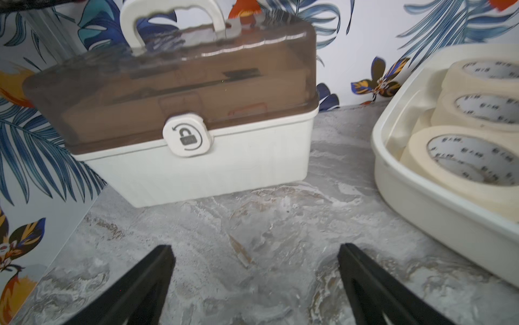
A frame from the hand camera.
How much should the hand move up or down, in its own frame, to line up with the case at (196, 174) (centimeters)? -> down by 6.1 cm
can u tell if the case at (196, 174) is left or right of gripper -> left
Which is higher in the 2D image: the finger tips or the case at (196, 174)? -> the case at (196, 174)
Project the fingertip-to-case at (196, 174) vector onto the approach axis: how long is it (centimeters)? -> 16.3 cm
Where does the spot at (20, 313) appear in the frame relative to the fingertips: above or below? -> below
